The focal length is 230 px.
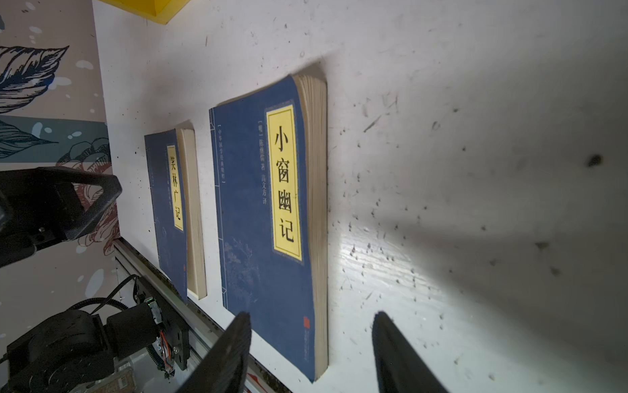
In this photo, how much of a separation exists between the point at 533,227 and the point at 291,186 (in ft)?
0.37

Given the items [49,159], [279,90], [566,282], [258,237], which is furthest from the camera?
[49,159]

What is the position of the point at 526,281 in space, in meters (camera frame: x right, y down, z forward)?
(0.086, 0.032, 0.093)

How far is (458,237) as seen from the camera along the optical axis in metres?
0.11

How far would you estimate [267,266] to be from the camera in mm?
177

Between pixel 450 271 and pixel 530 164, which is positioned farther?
pixel 450 271

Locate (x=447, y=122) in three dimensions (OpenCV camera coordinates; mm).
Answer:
(60, -31, 102)

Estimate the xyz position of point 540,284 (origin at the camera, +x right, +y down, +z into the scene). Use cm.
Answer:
(8.9, 3.2, 9.0)

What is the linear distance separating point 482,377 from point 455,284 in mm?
41

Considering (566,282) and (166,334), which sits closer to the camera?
(566,282)

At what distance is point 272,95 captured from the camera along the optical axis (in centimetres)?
14.5

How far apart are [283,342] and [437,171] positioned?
156 mm

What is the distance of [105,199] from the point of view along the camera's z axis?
0.20 m

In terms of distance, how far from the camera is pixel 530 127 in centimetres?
8.6

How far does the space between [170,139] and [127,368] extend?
2.090 feet

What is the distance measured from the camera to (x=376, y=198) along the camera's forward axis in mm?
126

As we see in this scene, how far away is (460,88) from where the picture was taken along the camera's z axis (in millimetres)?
98

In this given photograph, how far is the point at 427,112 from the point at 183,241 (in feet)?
0.89

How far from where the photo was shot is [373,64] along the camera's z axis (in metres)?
0.12

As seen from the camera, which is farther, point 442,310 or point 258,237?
point 258,237

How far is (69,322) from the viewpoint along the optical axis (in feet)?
0.99

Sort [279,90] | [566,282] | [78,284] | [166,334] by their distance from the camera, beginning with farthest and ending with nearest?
[78,284]
[166,334]
[279,90]
[566,282]

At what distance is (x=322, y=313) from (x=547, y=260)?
0.381 ft
